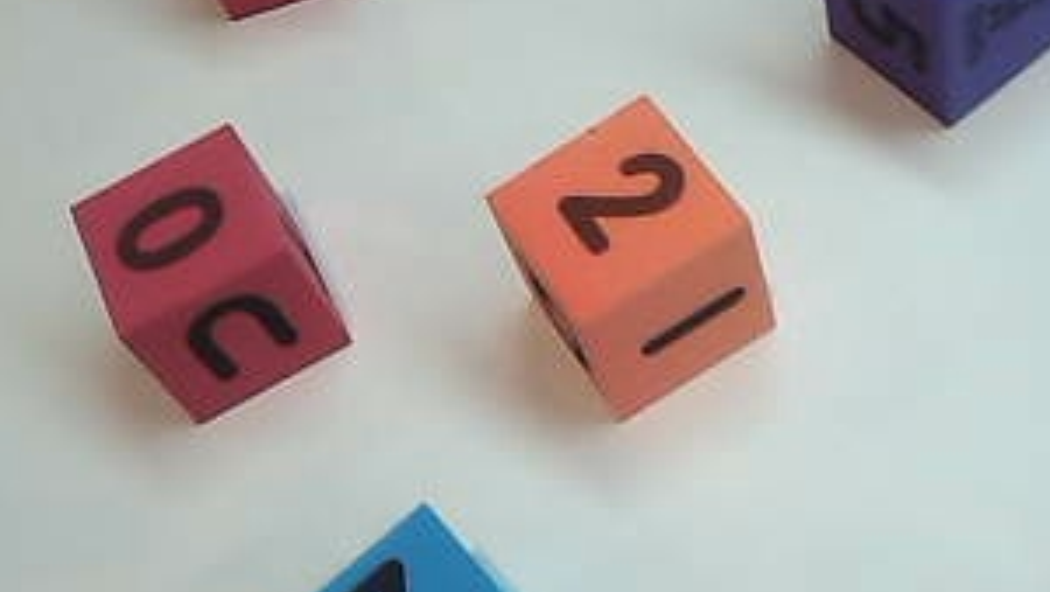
To grasp the orange block near (631, 239), the gripper must open about 52 mm.
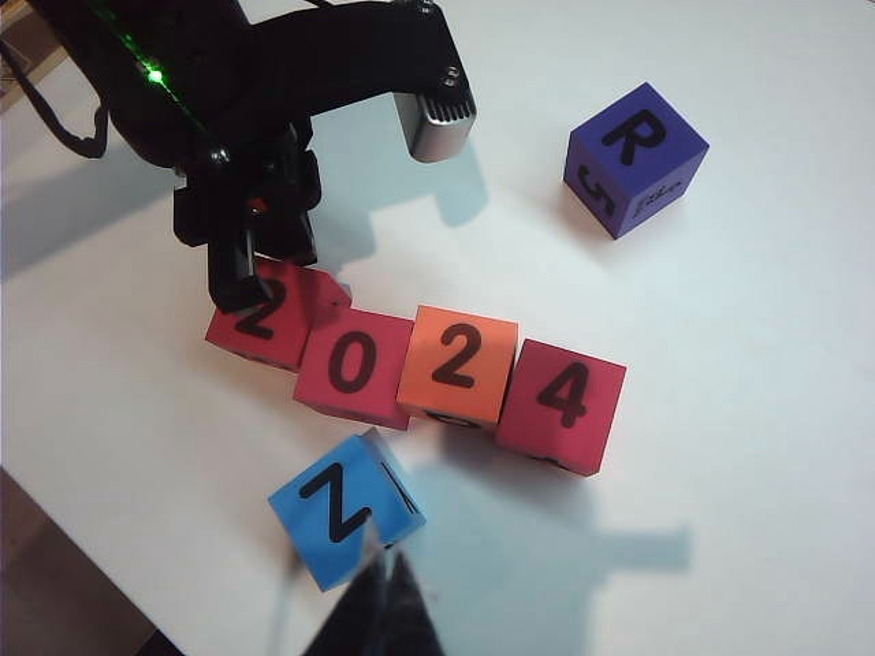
To grasp the red foam cube near (561, 406), the gripper must open about 49 mm.
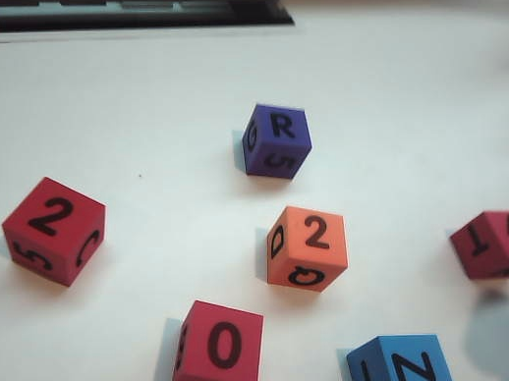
To grasp the red block near (54, 231), the gripper must open about 66 mm.
